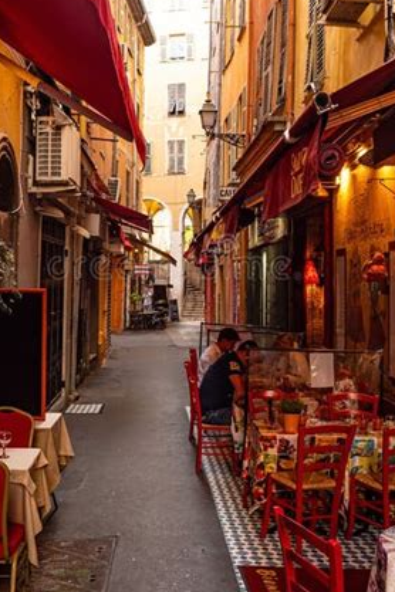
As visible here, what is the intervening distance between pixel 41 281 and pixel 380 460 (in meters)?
5.92

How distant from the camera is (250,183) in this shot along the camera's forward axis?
299 inches

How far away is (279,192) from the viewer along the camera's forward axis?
18.8 feet

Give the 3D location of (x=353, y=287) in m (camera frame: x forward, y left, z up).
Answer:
(8.66, -1.99, 0.12)

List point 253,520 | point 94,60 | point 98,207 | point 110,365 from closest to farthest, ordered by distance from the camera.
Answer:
point 94,60, point 253,520, point 98,207, point 110,365

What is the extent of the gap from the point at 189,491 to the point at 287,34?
7.73 metres

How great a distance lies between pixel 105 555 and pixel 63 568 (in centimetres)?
42

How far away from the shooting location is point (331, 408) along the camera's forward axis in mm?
7242

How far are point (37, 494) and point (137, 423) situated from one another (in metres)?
5.37

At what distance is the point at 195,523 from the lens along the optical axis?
6491 millimetres

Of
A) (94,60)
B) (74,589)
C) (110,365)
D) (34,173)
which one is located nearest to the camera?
(94,60)

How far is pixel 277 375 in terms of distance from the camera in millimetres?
7732

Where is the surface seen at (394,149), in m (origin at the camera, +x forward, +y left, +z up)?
(5.75, -1.69, 1.26)

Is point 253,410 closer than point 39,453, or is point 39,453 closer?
point 39,453

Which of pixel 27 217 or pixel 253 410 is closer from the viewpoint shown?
pixel 253 410

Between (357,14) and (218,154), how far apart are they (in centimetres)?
1439

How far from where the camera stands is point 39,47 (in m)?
4.65

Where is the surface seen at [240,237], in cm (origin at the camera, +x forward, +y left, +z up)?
(1791, -115, 157)

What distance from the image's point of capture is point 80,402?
1256cm

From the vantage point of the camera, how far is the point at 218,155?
21550mm

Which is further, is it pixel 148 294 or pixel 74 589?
pixel 148 294

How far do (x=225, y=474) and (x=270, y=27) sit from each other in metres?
8.75

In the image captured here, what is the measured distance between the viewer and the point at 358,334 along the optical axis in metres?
8.37
